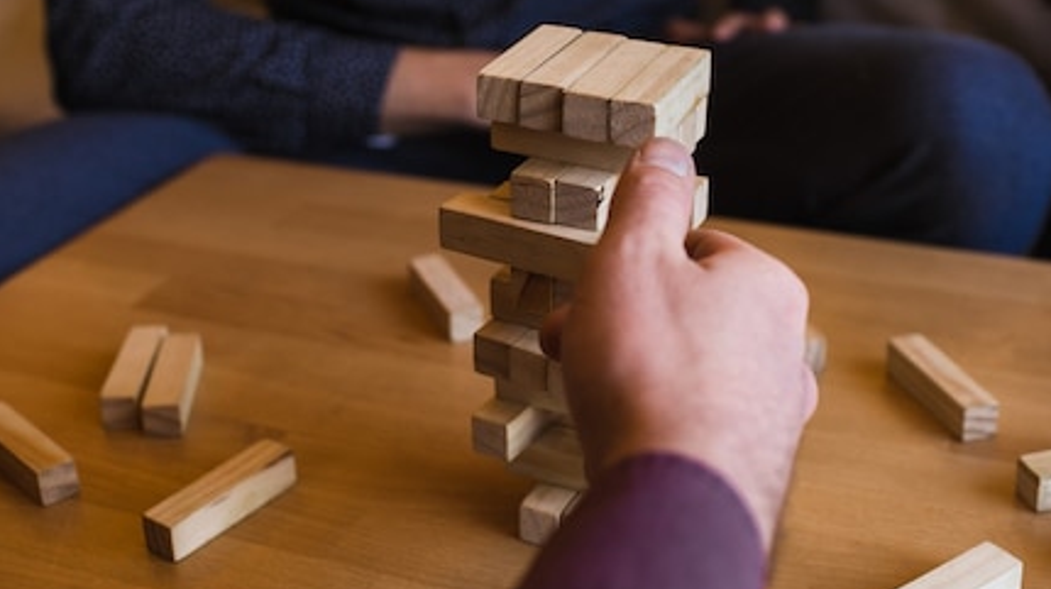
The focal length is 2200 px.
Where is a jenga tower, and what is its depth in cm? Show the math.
Pixel: (558, 221)
Endpoints: (524, 538), (597, 35)
Span in pixels = √((597 - 524)² + (538 - 35)²) = 508 px
True span ≈ 19.4 cm
Distance = focal length · true span / span in pixels = 2200 · 19.4 / 508 = 84.0 cm
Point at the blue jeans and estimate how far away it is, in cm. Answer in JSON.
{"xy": [851, 135], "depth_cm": 119.2}
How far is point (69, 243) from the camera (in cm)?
116.6
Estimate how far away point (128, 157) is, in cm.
123.6
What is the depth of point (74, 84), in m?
1.31
